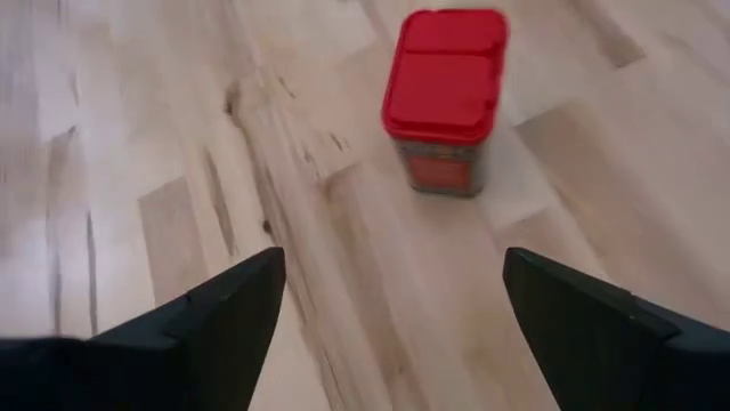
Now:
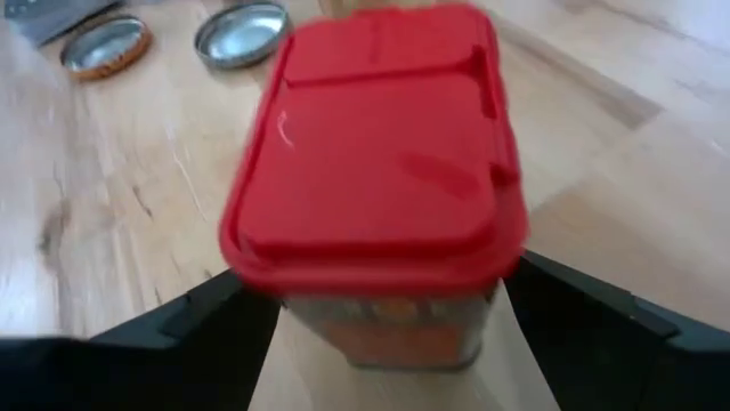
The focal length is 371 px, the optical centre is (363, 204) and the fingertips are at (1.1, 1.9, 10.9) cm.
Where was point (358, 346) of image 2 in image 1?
[424, 172]
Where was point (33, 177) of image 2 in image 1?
[209, 64]
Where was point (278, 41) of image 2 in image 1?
out of view
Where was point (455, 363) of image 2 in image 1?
[467, 192]
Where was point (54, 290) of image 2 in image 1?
[242, 138]
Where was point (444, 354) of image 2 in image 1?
[461, 182]
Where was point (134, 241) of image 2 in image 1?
[285, 114]
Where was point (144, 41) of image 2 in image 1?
out of view
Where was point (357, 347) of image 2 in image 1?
[424, 172]
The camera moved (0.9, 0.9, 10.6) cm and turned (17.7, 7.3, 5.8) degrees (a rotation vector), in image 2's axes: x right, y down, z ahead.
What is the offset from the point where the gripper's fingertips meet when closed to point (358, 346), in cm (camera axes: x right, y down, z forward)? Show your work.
Match in image 1: (424, 172)
Lens distortion: small
Corrected for the turn = (424, 172) rotated by (-17.7, -7.3, -5.8) degrees = (379, 284)
Disparity in y = 284 - 346 = -62 px
Pixels from centre = 284 - 204 = 80 px
Depth = (focal length * move down - pixels from centre * move ahead) / disparity = (371 * 0.9 - 80 * 10.6) / (-62) = (333.9 - 848) / (-62) = -514.1 / (-62) = 8.3 cm
Right of the camera = (x - centre x) * depth / focal length = (358 - 363) * 8.3 / 371 = -0.1 cm
Down from the camera = (y - centre y) * depth / focal length = (346 - 204) * 8.3 / 371 = 3.2 cm
From the fingertips = (right, down, depth) - fingertips = (-0.1, 3.2, 8.3) - (1.1, 1.9, 10.9) = (-1.2, 1.3, -2.6) cm
Is that point where the fingertips would close? maybe
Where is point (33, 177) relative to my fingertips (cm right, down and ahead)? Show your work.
Match in image 1: (209, 64)
Lens distortion: small
Corrected for the turn = (209, 64) rotated by (-17.7, -7.3, -5.8) degrees = (153, 198)
Disparity in x = 153 - 33 = 120 px
Pixels from centre = 153 - 363 = -210 px
Depth = (focal length * move right - pixels from centre * move ahead) / disparity = (371 * 0.9 - (-210) * 10.6) / 120 = (333.9 - (-2226)) / 120 = 2559.9 / 120 = 21.3 cm
Right of the camera ≈ -19.2 cm
Down from the camera ≈ -1.6 cm
From the fingertips = (right, down, depth) - fingertips = (-19.2, -1.6, 21.3) - (1.1, 1.9, 10.9) = (-20.3, -3.5, 10.4) cm
Is that point where the fingertips would close? no
